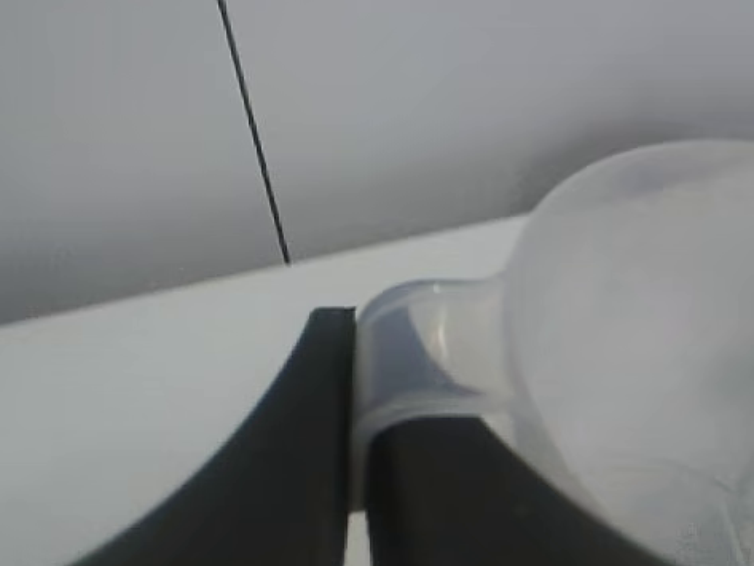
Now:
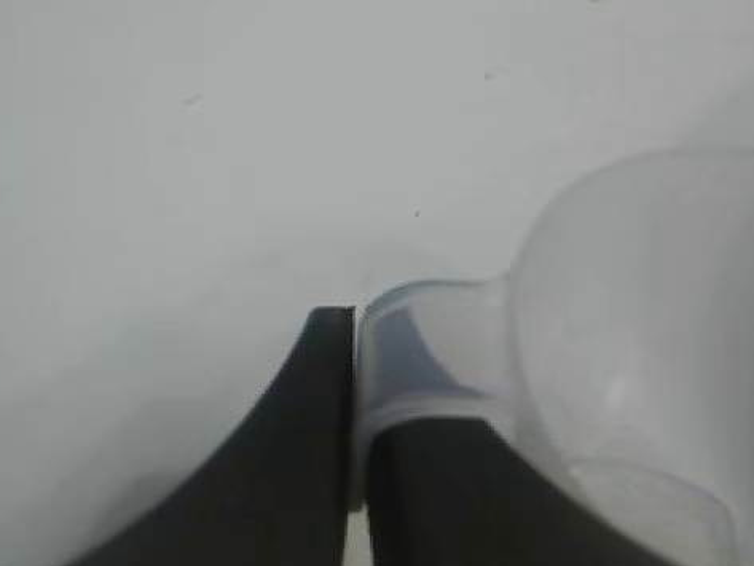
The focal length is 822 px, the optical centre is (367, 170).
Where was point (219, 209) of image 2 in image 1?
hidden
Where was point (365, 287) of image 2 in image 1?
out of view
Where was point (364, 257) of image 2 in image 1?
out of view
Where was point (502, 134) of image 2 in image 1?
hidden
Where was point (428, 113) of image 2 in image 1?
hidden
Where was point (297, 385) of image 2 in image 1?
on the gripper
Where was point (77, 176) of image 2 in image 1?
hidden
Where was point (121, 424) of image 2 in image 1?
out of view
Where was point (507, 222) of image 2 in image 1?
hidden
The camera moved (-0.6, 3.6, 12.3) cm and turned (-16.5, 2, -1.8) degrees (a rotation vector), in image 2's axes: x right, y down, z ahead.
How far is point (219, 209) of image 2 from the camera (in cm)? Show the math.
Same point in image 1: hidden, so can't triangulate
Estimated depth ≈ 24.2 cm
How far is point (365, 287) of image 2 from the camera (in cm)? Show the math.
Same point in image 1: out of view, so can't triangulate
Estimated depth ≈ 21.4 cm
